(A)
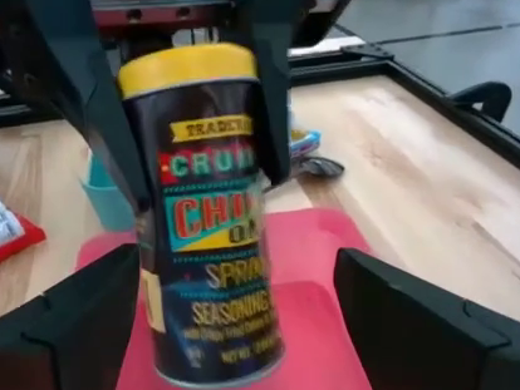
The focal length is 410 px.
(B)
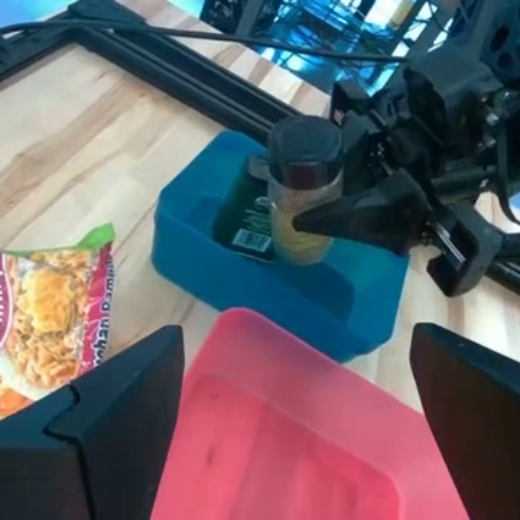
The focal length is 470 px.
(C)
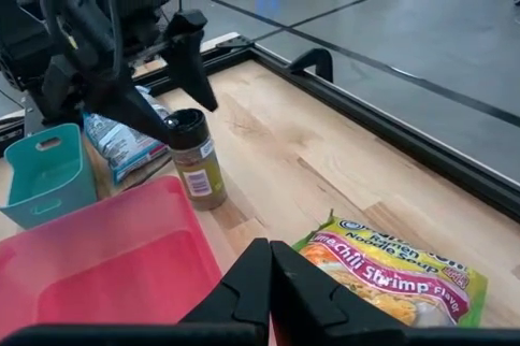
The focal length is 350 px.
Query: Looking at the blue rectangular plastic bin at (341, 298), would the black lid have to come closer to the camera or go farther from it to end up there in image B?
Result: Farther
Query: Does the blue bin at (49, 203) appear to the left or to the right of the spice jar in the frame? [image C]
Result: Left
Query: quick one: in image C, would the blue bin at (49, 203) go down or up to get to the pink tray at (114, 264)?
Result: Down
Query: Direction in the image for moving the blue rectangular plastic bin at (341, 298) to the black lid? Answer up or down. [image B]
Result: Up
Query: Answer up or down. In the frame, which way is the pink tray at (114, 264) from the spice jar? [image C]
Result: Down
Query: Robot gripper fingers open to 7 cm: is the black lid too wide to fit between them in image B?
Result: No
